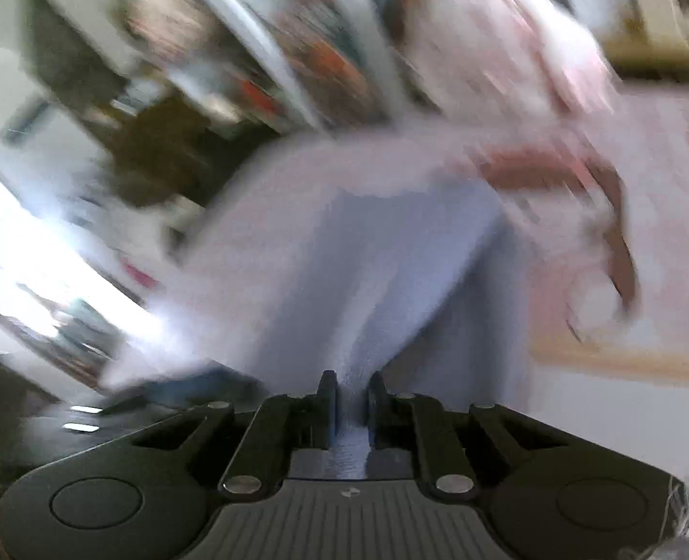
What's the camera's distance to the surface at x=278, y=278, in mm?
Roughly 401 millimeters from the viewpoint.
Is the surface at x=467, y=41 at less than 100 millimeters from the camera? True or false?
false
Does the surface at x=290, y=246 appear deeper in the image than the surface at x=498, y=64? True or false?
true
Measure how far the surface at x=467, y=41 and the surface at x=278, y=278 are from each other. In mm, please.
That's roughly 326 millimeters.
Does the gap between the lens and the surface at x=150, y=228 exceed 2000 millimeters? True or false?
false
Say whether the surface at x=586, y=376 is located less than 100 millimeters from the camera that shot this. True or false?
false
